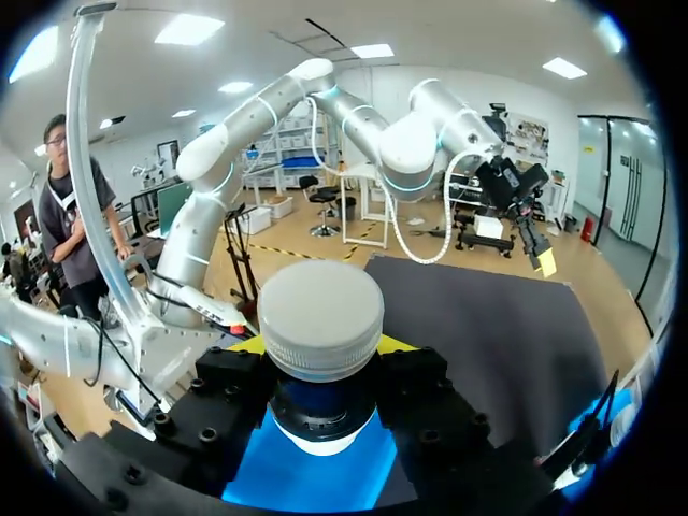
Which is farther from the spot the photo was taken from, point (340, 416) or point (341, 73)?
point (341, 73)
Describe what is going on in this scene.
A black gripper is holding a container with a round, ribbed lid above a blue surface in a bright lab-like room. A white robot arm with a dark gripper reaches across the background over a dark tabletop. A person wearing glasses stands at the left, and there are shelves, a stool and glass doors farther back.
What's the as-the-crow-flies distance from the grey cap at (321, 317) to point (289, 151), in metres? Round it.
4.7 m
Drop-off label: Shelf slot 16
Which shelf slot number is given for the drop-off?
Slot 16
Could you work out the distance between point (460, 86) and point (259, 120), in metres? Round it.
4.1 m
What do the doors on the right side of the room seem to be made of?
Mostly clear glass
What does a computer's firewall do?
It monitors network traffic and blocks connections that its rules do not allow.
